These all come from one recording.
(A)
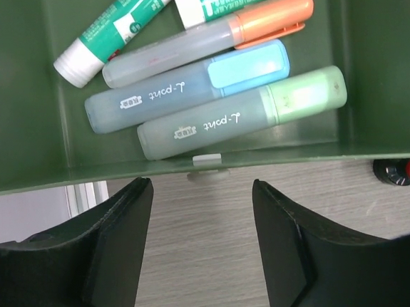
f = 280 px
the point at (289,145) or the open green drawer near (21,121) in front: the open green drawer near (21,121)
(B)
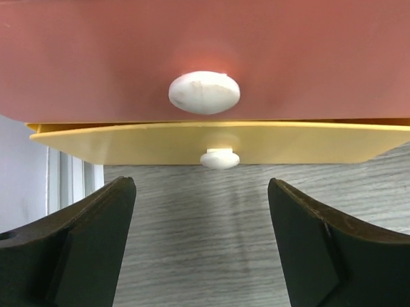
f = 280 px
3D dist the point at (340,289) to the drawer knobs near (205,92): 0.06 m
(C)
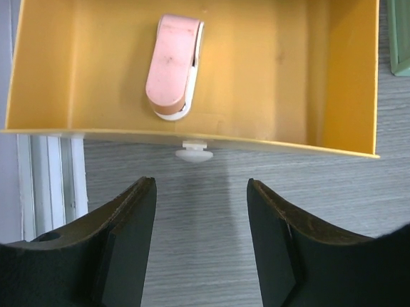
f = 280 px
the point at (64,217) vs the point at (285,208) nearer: the point at (285,208)
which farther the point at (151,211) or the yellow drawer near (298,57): the yellow drawer near (298,57)
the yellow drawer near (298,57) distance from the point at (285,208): 0.14 m
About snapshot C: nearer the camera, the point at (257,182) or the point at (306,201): the point at (257,182)
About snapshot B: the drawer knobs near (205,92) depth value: 0.08 m
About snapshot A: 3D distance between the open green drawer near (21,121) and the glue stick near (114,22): 0.07 m
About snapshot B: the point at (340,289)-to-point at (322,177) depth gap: 0.11 m
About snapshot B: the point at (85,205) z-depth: 0.10 m
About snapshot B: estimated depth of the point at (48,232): 0.08 m
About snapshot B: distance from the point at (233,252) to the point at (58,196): 0.15 m
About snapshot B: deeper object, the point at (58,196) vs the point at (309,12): the point at (58,196)
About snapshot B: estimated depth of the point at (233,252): 0.18 m
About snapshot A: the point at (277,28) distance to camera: 0.15 m
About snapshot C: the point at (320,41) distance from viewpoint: 0.20 m
